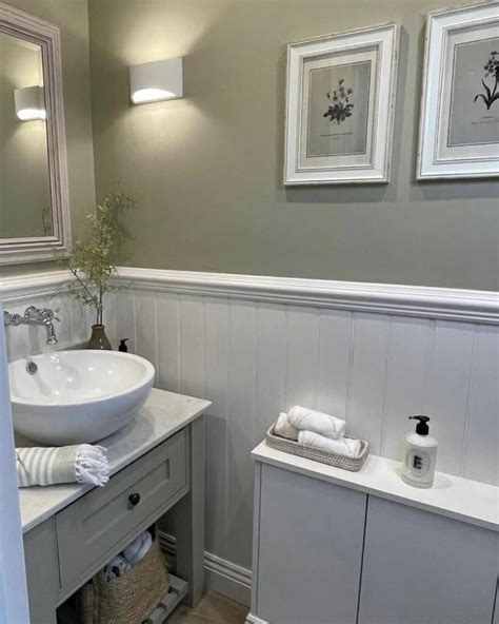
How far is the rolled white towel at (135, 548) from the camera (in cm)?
141.8
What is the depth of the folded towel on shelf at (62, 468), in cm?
100.5
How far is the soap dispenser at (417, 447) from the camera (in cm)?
116.3
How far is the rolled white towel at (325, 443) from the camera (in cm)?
127.1
